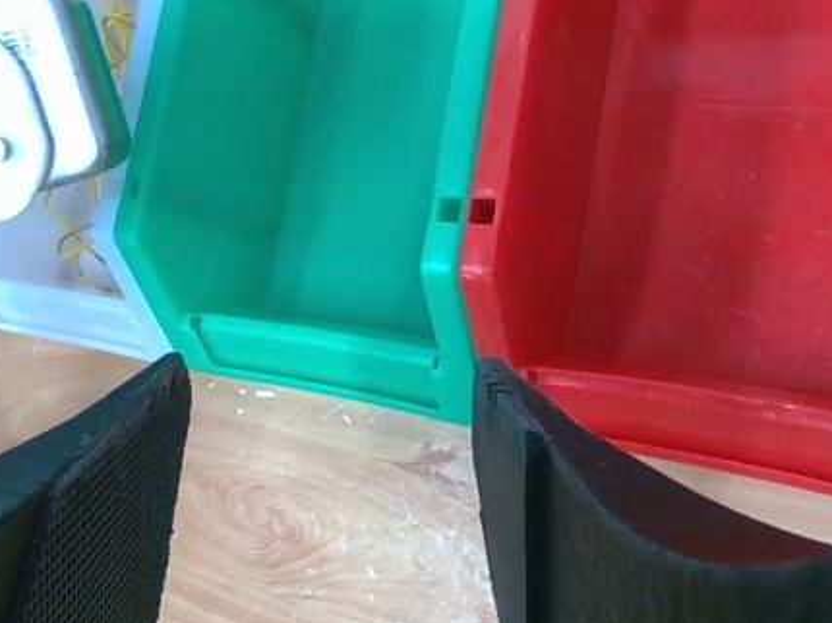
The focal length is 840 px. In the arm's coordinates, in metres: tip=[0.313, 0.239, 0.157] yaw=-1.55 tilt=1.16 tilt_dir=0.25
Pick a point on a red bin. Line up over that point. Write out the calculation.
Red bin: at (714, 411)
Spot straight below the gripper: (552, 424)
Error right in the image ≈ 0.054 m
Error up in the image ≈ 0.000 m
Image right, in the arm's axes = (cos(yaw), sin(yaw)) = (cos(-1.55), sin(-1.55)) = (0.021, -1.000)
Image up, in the arm's axes = (-sin(yaw), cos(yaw)) = (1.000, 0.021)
Move = error right × image right + error up × image up = 0.054 × (0.021, -1.000) + 0.000 × (1.000, 0.021) = (0.001, -0.054) m
Target = tip + move = (0.313, 0.239) + (0.001, -0.054) = (0.314, 0.185) m
Length of the move = √(0.001² + (-0.054)²) = 0.054 m
Lined up already (within 0.02 m)? 0.054 ≥ 0.02, so no
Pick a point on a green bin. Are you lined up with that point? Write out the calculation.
Green bin: at (318, 345)
Spot straight below the gripper: (552, 424)
Error right in the image ≈ -0.063 m
Error up in the image ≈ 0.024 m
Image right, in the arm's axes = (cos(yaw), sin(yaw)) = (cos(-1.55), sin(-1.55)) = (0.021, -1.000)
Image up, in the arm's axes = (-sin(yaw), cos(yaw)) = (1.000, 0.021)
Move = error right × image right + error up × image up = -0.063 × (0.021, -1.000) + 0.024 × (1.000, 0.021) = (0.023, 0.064) m
Target = tip + move = (0.313, 0.239) + (0.023, 0.064) = (0.336, 0.303) m
Length of the move = √(0.023² + 0.064²) = 0.068 m
Lined up (within 0.02 m)? 0.068 ≥ 0.02, so no
